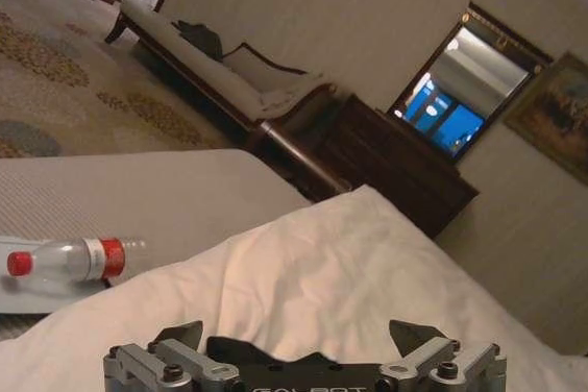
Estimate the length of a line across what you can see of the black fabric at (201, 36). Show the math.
Actual span ≈ 45.7 cm
Edge pixels: (179, 21), (223, 52)
Apparent span = √((223 − 179)² + (52 − 21)²) = 54 px
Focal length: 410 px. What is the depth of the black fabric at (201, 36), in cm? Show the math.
Depth = focal length × actual span ÷ apparent span = 410 × 45.7 ÷ 54 = 347.0 cm
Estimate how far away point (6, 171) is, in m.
0.72
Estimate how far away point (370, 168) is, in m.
3.04
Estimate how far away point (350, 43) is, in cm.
334.6
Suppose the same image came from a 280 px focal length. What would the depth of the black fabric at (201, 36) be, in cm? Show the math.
Depth = focal length × actual span ÷ apparent span = 280 × 45.7 ÷ 54 = 237.0 cm
